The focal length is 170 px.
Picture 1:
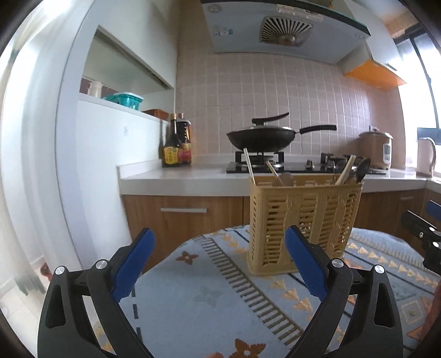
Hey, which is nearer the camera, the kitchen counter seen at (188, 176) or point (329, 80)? The kitchen counter seen at (188, 176)
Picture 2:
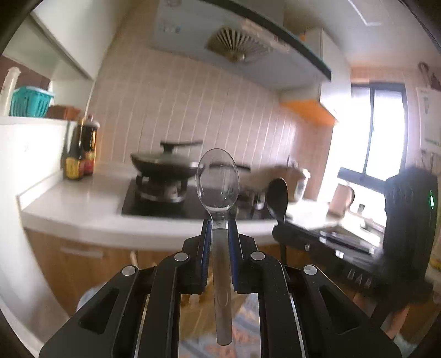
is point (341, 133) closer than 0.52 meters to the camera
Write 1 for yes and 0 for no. 0
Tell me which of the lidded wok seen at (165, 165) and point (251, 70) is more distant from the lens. Point (251, 70)
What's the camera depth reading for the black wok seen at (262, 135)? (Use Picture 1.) 0.620 meters
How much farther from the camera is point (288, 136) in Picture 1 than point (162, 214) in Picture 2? 0.119 meters
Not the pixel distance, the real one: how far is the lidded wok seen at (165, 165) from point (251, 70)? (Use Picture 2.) 0.823 meters
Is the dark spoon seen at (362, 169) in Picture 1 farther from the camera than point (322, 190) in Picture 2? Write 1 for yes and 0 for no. 0
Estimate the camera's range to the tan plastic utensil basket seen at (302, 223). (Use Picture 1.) 0.209 meters
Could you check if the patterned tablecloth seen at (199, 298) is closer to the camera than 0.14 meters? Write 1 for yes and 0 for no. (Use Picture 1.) 0
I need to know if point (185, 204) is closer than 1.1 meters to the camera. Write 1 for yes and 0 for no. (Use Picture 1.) 1
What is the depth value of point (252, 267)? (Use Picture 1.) 0.239 meters
